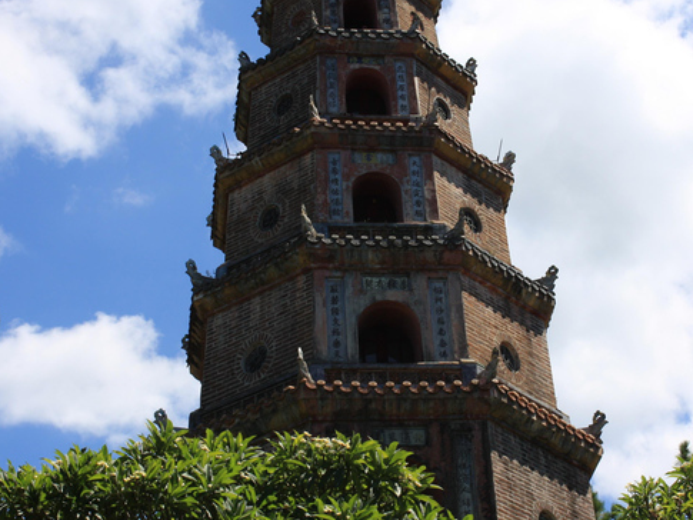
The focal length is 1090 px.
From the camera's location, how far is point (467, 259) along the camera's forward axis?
1945 cm

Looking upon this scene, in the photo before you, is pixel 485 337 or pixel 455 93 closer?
pixel 485 337

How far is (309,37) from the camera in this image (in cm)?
2339

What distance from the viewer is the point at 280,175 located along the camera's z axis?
21603 millimetres

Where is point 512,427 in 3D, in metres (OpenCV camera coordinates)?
(2.68, 2.71, 17.58)

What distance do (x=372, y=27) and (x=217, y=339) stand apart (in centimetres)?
923

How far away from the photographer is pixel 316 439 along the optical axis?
12.7m

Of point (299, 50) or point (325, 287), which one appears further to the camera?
point (299, 50)

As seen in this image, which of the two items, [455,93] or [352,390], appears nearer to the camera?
[352,390]

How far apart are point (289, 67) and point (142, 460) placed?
1331 centimetres

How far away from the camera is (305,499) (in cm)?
1216

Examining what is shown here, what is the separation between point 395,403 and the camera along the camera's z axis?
673 inches

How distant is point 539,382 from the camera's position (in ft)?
64.0

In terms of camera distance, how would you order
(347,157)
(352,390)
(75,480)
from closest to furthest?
(75,480) < (352,390) < (347,157)

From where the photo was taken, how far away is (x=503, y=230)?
22011 mm

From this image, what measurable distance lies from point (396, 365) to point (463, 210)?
4.23 meters

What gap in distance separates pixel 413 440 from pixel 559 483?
2.80 metres

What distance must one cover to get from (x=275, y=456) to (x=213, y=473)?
95 cm

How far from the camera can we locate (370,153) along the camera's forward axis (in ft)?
70.1

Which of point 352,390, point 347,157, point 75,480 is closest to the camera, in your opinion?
point 75,480

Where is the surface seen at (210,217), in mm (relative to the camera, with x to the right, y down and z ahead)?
(-2855, -889, 23143)

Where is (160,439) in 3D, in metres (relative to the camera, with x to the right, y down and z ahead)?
(-2.05, 1.99, 12.19)

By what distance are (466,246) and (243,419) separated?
5.10 metres
